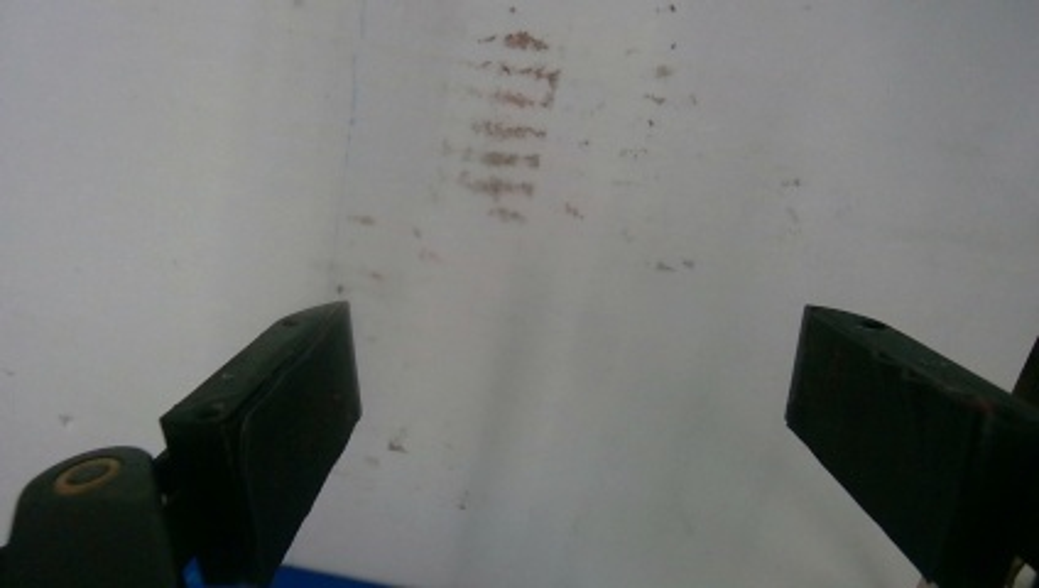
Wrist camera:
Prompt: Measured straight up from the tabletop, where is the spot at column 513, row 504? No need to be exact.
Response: It's 0.00 m up.

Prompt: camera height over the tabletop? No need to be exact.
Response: The camera is at 0.22 m.

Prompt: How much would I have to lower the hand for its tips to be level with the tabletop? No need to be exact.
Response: I'd estimate 0.11 m.

